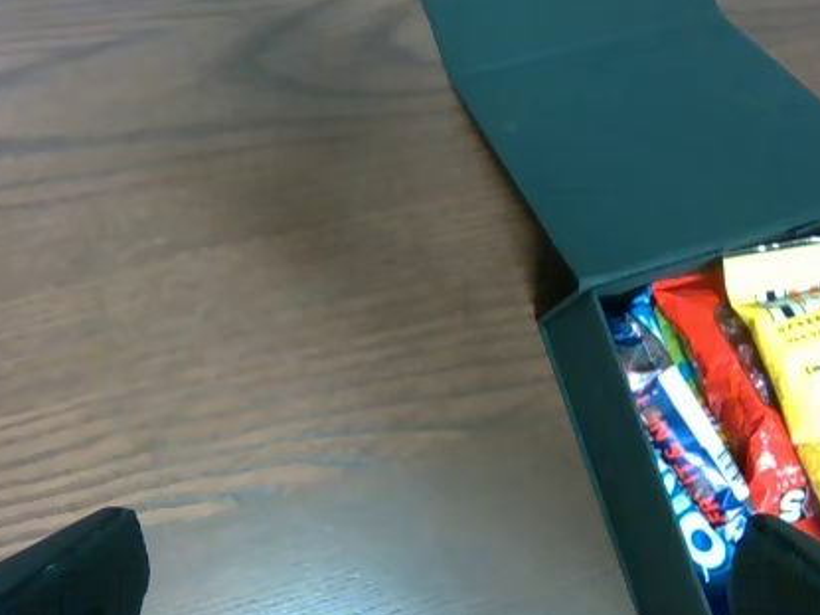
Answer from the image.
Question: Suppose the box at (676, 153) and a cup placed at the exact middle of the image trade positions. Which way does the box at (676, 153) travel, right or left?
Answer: left

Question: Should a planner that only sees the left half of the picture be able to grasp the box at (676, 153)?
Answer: no

